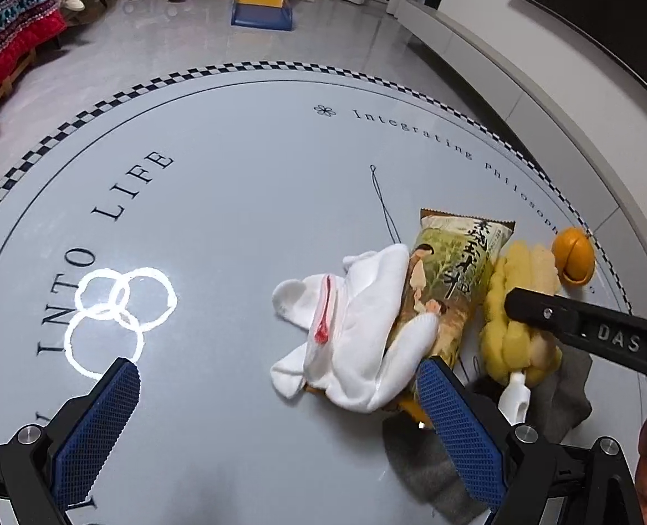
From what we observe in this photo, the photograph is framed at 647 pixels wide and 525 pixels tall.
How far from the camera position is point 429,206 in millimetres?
306

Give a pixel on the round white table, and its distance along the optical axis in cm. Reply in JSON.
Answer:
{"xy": [251, 171], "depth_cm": 26.6}

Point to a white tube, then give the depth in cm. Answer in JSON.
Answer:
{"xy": [517, 392], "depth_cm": 14.7}

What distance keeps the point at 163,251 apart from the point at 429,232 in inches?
6.82

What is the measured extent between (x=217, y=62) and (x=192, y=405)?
4.776 ft

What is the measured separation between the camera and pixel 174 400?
156 mm

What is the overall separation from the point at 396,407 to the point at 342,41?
2.17 metres

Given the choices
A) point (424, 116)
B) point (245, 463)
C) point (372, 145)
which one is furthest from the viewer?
point (424, 116)

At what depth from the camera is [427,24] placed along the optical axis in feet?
5.41

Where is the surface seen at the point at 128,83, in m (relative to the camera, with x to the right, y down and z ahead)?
(-0.699, -0.681, 1.000)

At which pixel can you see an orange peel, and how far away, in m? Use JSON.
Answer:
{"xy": [572, 254], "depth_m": 0.289}

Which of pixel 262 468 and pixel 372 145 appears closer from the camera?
pixel 262 468

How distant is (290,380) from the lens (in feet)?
0.59

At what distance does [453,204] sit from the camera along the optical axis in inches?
12.71

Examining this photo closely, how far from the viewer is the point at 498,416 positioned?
7.7 centimetres

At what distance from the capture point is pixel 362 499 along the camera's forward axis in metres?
0.15

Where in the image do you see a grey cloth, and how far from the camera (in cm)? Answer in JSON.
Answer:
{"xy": [428, 470], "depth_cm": 17.1}

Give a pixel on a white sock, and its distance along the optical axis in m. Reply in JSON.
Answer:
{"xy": [351, 343], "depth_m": 0.150}

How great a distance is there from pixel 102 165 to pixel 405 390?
10.58 inches

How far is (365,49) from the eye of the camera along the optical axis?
1.80 m

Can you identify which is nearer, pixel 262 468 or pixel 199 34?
pixel 262 468

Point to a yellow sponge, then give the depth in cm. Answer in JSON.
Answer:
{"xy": [517, 276], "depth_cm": 19.4}

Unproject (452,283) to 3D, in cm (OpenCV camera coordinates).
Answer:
(7.4, 1.1, 18.8)
